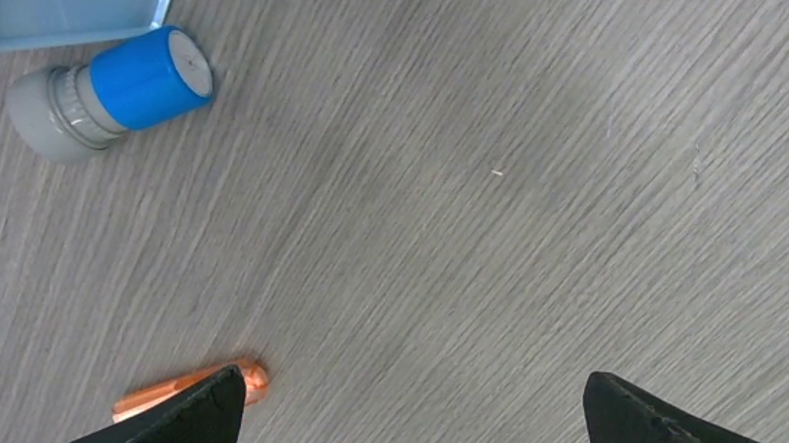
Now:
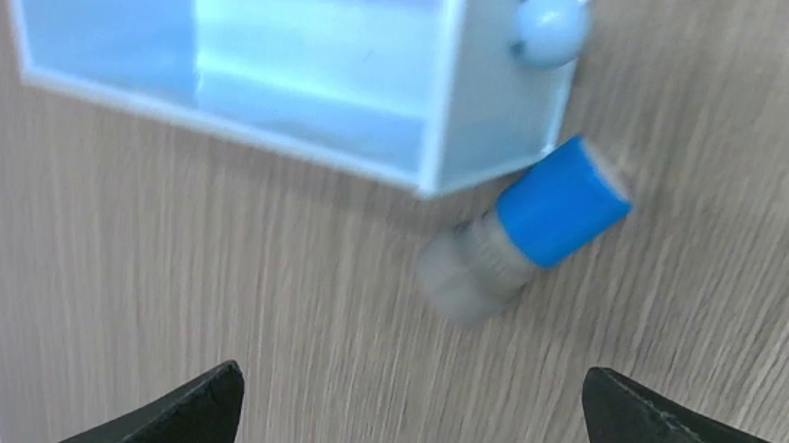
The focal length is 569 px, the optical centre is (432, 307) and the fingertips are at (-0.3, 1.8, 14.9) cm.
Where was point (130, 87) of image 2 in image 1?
out of view
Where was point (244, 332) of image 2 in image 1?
out of view
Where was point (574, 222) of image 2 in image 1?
[153, 102]
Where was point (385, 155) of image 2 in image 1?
out of view
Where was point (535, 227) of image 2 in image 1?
[121, 96]
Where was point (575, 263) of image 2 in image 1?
[171, 131]
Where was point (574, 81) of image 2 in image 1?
out of view
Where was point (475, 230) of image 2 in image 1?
[68, 79]
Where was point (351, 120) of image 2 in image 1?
out of view
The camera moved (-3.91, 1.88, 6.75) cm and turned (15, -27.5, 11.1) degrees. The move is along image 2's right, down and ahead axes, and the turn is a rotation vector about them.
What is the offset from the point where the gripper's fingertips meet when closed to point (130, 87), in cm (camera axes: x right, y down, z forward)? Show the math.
Same point in image 1: out of view, so can't triangulate
Depth ≈ 19.1 cm
Right of the camera ≈ -10.3 cm
Down from the camera ≈ -7.5 cm
From the fingertips = (right, down, depth) − fingertips = (-10.3, -7.5, 19.1) − (-0.3, 1.8, 14.9) = (-10.0, -9.3, 4.2) cm
Between the fingers? no
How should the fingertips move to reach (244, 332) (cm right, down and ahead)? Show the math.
Same point in image 1: out of view, so can't triangulate
Depth ≈ 27.7 cm
Right of the camera = (x − centre x) × depth / focal length = (244 − 432) × 27.7 / 569 = -9.2 cm
Down from the camera = (y − centre y) × depth / focal length = (332 − 307) × 27.7 / 569 = 1.2 cm
From the fingertips = (right, down, depth) − fingertips = (-9.2, 1.2, 27.7) − (-0.3, 1.8, 14.9) = (-8.9, -0.6, 12.8) cm
Between the fingers? no
